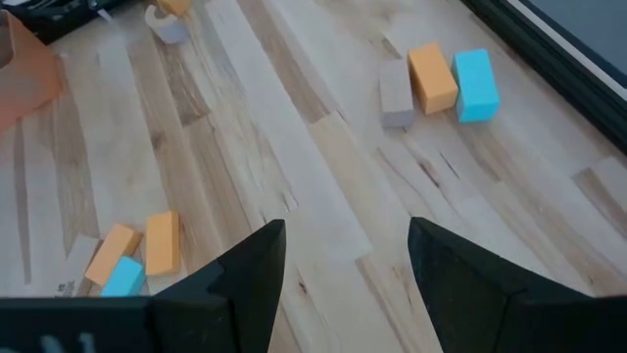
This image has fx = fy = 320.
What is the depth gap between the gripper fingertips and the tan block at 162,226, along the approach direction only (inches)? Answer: 7.5 in in the pointing direction.
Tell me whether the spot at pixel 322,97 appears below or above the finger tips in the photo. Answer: The spot at pixel 322,97 appears above the finger tips in the photo.
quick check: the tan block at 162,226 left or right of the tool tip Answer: Left for the tan block at 162,226.
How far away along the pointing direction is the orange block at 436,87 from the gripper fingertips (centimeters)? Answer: 21.3 cm or so.
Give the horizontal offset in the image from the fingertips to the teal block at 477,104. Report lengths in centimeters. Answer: 13.4 cm right, more or less.
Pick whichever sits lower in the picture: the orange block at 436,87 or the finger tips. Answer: In the picture, the finger tips appear lower than the orange block at 436,87.
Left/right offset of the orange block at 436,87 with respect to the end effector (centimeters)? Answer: That's 10.2 cm right.
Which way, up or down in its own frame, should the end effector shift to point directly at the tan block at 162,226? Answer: The gripper should go down.
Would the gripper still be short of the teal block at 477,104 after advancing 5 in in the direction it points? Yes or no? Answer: Yes.
